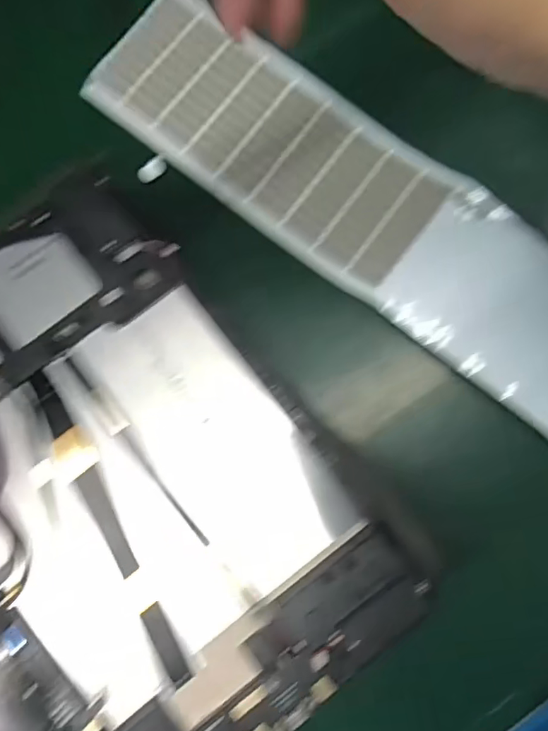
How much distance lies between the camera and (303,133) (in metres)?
0.298

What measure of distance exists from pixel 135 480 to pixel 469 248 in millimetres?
202

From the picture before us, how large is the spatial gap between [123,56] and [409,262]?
7.63 inches

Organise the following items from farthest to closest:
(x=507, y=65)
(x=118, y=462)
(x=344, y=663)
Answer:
(x=118, y=462), (x=344, y=663), (x=507, y=65)

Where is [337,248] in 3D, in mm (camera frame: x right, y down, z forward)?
(35, -62, 284)

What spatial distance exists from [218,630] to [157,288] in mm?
147

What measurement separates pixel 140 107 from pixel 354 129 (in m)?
0.117

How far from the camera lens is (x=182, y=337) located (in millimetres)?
228

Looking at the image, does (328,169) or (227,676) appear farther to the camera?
(328,169)

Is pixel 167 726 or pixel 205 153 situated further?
pixel 205 153

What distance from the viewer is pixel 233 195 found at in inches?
11.61

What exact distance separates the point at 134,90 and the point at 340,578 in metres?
0.279

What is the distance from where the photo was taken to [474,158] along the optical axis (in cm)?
31.7

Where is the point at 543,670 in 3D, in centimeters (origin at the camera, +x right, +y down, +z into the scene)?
(13.6, 15.4, 23.1)

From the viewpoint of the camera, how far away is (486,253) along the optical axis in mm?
268

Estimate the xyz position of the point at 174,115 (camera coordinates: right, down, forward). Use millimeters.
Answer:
(-53, -134, 305)

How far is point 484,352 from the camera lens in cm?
26.5

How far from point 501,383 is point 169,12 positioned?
272 mm

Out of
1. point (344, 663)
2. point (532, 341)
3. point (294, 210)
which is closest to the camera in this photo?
point (344, 663)

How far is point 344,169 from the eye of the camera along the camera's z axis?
293 millimetres

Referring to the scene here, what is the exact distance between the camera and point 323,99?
0.301m

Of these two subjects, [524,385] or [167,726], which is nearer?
[167,726]

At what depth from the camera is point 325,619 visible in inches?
7.71
